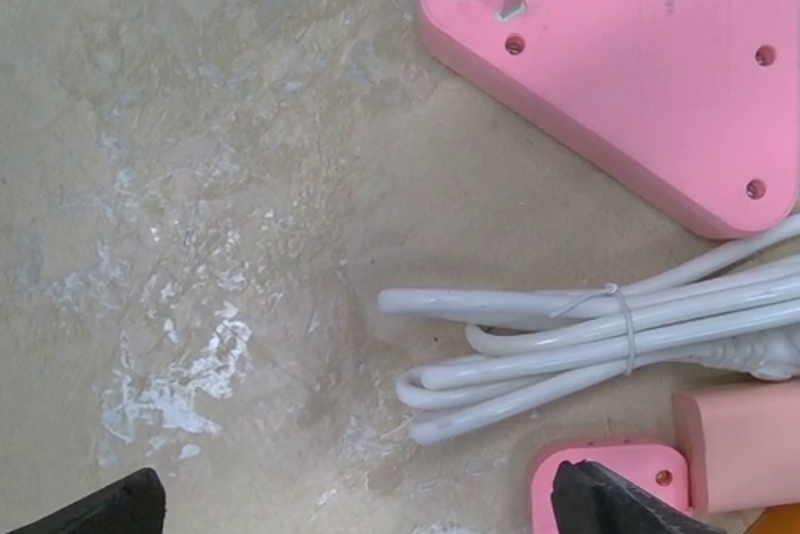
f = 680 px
Still short of the pink adapter at (645, 64) after the jaws advance 2 inches straight ahead? -> Yes
I'm aiming for the pink adapter at (645, 64): left or right from here? -> right
